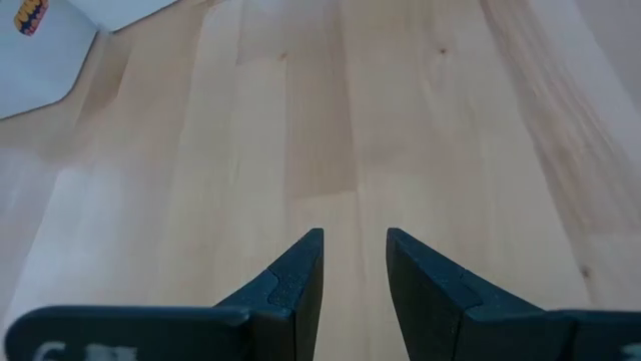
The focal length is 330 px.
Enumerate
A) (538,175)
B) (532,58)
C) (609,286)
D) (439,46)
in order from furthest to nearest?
(439,46), (532,58), (538,175), (609,286)

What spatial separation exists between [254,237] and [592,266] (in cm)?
17.2

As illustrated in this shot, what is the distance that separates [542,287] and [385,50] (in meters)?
0.174

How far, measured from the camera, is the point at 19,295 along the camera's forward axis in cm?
25.2

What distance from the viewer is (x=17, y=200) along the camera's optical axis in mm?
308

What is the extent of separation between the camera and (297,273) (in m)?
0.072

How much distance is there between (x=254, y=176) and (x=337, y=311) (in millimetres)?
104

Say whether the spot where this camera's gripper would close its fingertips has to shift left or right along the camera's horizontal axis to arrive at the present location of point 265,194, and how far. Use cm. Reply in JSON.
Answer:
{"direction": "left", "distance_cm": 4.8}

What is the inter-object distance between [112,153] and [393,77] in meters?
0.250

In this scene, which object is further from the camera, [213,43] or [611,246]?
[213,43]

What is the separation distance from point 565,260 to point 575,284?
0.010 m

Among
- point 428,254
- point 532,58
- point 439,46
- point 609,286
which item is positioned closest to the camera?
point 428,254

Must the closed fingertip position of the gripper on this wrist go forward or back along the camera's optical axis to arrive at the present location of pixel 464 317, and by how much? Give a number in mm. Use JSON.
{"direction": "back", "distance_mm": 52}

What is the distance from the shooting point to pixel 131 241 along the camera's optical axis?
236 millimetres

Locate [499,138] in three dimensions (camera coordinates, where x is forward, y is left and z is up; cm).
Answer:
(17.7, -9.6, 2.5)

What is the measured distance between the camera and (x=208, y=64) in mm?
294

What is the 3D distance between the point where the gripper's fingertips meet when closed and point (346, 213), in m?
0.079

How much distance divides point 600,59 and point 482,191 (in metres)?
0.099

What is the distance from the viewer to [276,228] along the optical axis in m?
0.200

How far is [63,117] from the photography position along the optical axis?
343mm

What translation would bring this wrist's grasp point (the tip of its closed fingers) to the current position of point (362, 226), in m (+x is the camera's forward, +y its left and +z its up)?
(0.073, -0.012, -0.004)

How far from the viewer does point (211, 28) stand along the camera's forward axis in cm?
31.7

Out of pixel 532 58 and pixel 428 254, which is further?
pixel 532 58

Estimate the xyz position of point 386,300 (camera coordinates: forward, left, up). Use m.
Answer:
(0.162, -0.031, -0.058)

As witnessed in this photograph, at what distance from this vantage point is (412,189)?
181mm

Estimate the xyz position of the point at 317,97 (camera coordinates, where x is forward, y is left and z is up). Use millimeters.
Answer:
(233, 4, 62)

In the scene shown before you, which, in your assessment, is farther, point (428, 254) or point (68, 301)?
point (68, 301)
